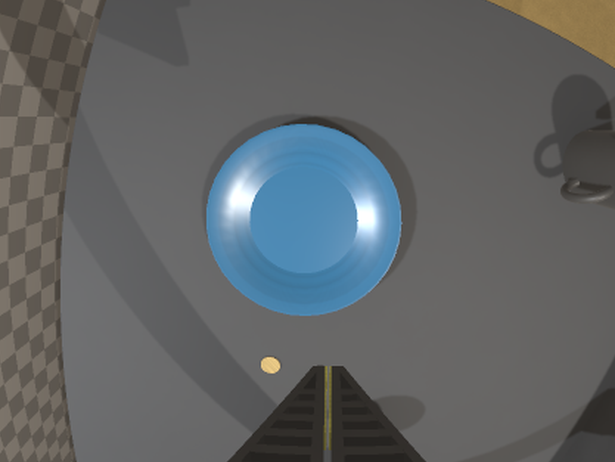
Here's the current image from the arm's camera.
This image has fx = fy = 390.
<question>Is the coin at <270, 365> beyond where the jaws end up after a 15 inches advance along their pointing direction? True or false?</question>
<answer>false</answer>
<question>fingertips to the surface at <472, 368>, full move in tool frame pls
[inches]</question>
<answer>right by 7.3 inches, down by 7.7 inches, forward by 11.2 inches</answer>
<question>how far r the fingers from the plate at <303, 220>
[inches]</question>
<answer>approx. 11.1 inches</answer>
